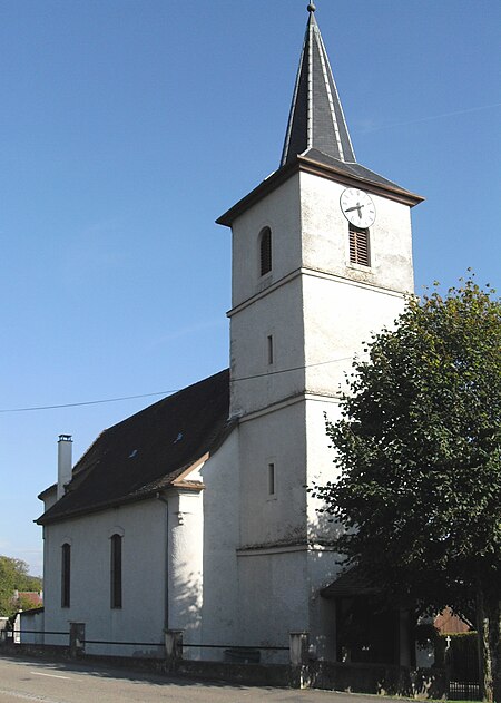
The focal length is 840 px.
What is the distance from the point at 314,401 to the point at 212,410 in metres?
6.50

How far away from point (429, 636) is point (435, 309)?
8.17 meters

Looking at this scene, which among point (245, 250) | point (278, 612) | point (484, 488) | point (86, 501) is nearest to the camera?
point (484, 488)

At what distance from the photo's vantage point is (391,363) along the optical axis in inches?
685

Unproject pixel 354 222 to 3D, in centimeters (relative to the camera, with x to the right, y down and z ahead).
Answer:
(302, -375, 2444)

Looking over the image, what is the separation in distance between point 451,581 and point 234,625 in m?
8.68

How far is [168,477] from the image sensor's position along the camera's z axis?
24.5 metres

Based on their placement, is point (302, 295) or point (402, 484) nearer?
point (402, 484)

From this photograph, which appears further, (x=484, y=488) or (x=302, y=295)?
(x=302, y=295)

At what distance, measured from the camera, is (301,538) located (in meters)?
21.1

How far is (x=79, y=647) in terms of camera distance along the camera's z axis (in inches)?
982

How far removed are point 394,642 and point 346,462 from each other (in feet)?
20.6

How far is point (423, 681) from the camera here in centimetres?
1630

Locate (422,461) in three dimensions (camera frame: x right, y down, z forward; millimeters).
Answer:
(3258, 2087, 15938)

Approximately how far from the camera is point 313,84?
26.8 meters

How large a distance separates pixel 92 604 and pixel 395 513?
16263 mm

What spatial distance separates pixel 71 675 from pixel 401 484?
31.3 feet

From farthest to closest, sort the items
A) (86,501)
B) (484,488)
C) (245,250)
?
(86,501) → (245,250) → (484,488)

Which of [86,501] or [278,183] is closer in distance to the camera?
[278,183]

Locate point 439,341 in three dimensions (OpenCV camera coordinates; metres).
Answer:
(3.74, -0.20, 16.67)

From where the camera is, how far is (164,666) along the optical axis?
20.8 m

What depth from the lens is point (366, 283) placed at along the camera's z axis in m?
24.0

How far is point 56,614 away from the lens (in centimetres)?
3216
